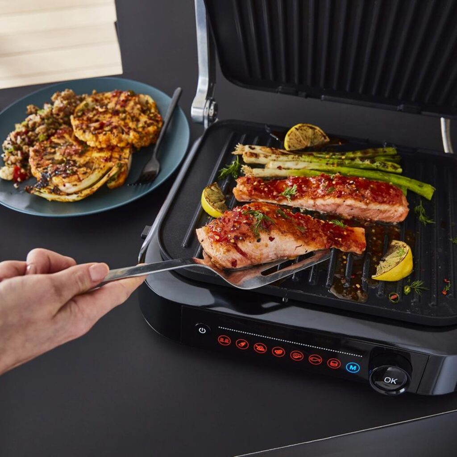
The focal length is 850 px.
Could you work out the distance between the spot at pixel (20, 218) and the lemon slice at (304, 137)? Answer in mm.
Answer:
323
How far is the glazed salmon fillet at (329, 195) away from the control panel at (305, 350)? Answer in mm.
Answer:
149
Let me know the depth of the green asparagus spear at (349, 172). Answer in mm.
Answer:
851
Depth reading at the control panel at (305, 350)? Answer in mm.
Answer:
752
